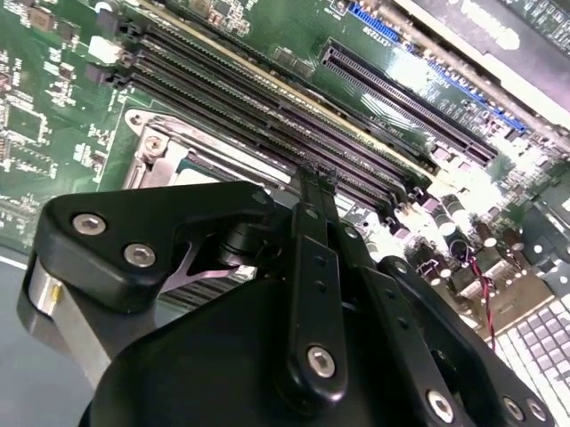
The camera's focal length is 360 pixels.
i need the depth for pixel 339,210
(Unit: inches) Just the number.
7.3

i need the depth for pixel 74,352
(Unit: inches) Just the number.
2.8

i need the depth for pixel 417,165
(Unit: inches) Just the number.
6.5

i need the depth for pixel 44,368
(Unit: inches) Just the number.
8.1

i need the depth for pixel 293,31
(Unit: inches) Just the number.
5.4

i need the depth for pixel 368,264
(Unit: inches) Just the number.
4.3

